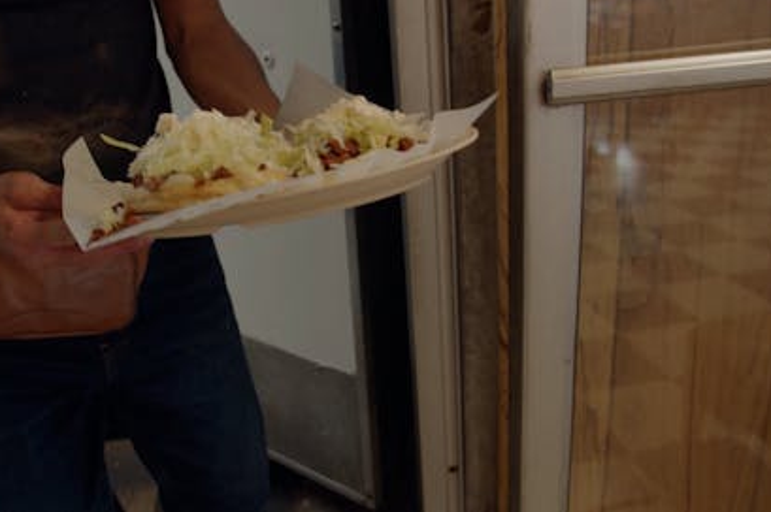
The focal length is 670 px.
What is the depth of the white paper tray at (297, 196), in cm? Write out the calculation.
Edge pixels: (156, 237), (478, 136)
True size ≈ 28.9 cm
Size in the image = √((478 − 156)² + (237 − 136)²) = 337 px
Depth = focal length × true size ÷ size in the image = 670 × 28.9 ÷ 337 = 57.5 cm
